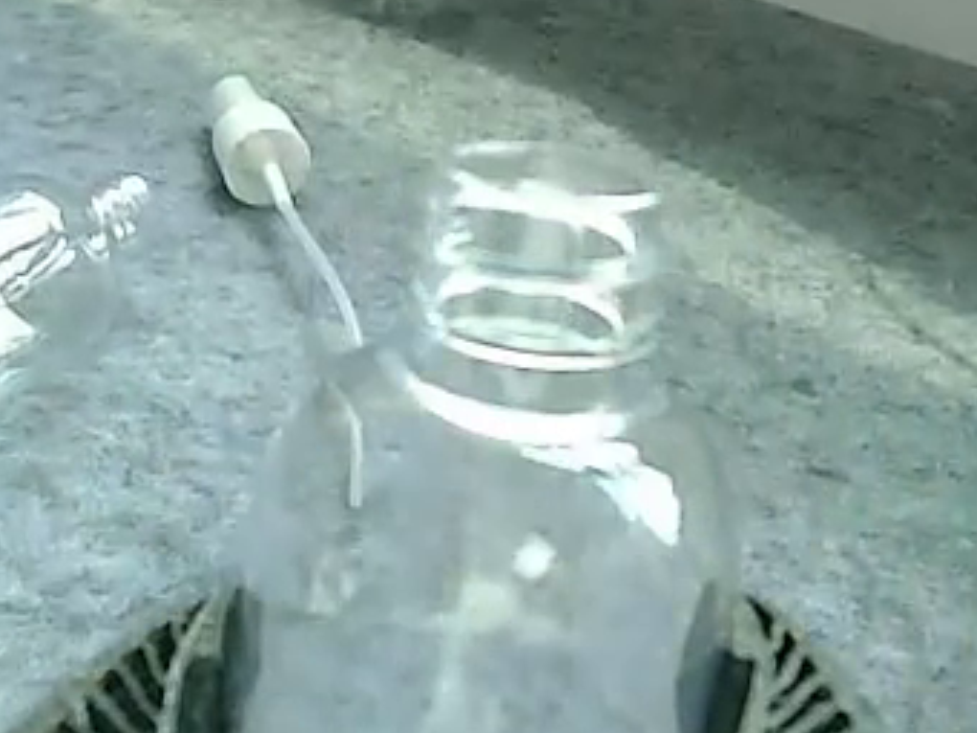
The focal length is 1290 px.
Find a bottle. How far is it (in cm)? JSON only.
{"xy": [489, 541], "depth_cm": 11.3}
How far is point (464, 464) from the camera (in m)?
0.11
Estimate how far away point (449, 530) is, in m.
0.11
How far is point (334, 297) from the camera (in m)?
0.31
